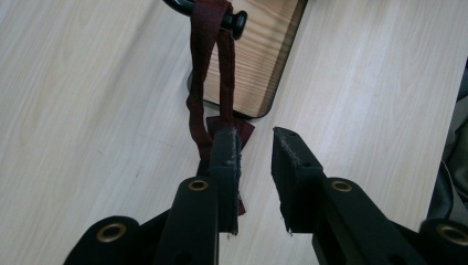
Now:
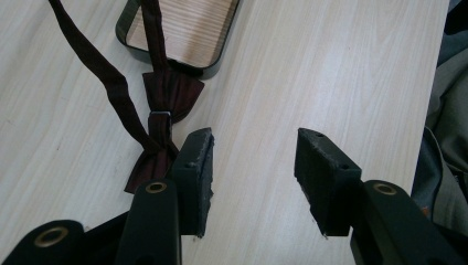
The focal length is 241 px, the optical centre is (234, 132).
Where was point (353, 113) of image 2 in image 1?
[377, 152]
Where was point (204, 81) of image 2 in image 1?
[254, 124]
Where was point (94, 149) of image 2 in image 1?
[165, 177]
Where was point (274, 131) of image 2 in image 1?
hidden
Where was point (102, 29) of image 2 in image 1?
[170, 77]
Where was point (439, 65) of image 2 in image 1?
[457, 103]
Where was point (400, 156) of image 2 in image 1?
[416, 191]
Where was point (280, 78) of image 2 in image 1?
[317, 122]
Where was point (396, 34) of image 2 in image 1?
[418, 84]
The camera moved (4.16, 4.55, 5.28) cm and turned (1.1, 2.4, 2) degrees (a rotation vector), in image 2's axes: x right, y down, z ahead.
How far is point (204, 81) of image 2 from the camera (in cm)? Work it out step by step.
Same point in image 1: (254, 124)
Lens distortion: small
Without the rotation = (254, 124) rotated by (-1.1, -2.4, -2) degrees = (244, 128)
Shift in y = 128 − 81 = 47 px
Pixels from centre = 128 − 132 = -4 px
Depth = (focal length × move down − pixels from centre × move ahead) / shift = (241 × 4.55 − (-4) × 5.28) / 47 = (1096.55 − (-21.12)) / 47 = 1117.67 / 47 = 23.8 cm
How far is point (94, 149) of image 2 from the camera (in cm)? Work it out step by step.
Same point in image 1: (165, 177)
Lens distortion: small
Without the rotation = (165, 177) rotated by (-1.1, -2.4, -2) degrees = (155, 185)
Shift in x = 155 − 94 = 61 px
Pixels from centre = 155 − 234 = -79 px
Depth = (focal length × move right − pixels from centre × move ahead) / shift = (241 × 4.16 − (-79) × 5.28) / 61 = (1002.56 − (-417.12)) / 61 = 1419.68 / 61 = 23.3 cm
